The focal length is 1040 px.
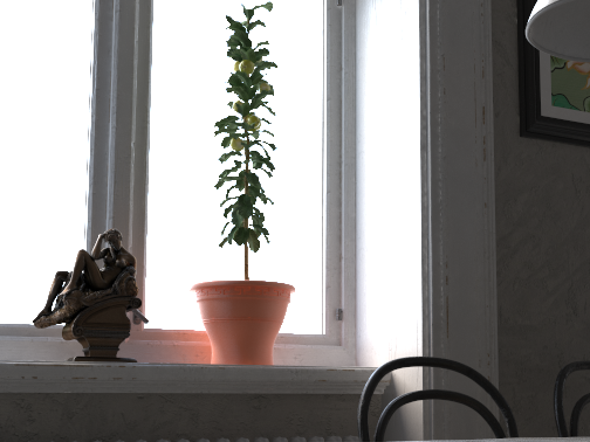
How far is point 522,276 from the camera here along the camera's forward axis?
2.75 m

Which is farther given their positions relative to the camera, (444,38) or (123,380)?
(444,38)

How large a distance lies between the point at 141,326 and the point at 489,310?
90 centimetres

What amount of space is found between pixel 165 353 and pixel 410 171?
0.79 meters

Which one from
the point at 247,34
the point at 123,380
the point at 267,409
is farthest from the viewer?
the point at 247,34

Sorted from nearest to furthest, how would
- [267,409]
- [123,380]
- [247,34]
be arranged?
[123,380], [267,409], [247,34]

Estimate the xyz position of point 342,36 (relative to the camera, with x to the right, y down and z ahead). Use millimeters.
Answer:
(142, -543, 3094)

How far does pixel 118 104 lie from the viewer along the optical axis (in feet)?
9.06

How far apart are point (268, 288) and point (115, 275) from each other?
37 cm

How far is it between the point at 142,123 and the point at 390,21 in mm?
732

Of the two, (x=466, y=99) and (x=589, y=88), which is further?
(x=589, y=88)

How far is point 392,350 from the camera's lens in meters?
2.72

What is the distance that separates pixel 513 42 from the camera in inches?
113

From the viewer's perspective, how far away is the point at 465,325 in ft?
8.58

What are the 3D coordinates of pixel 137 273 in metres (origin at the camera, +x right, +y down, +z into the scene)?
(-0.40, 0.14, 2.73)

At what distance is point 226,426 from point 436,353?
1.80 ft

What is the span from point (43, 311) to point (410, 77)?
110cm

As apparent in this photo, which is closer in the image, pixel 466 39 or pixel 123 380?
pixel 123 380

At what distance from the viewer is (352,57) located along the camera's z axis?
10.1ft

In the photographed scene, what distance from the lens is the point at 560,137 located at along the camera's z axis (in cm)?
287

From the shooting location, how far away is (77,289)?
251 centimetres

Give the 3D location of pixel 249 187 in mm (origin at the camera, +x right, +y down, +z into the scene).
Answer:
(-114, -85, 2723)

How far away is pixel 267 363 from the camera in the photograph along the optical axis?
2.62 m
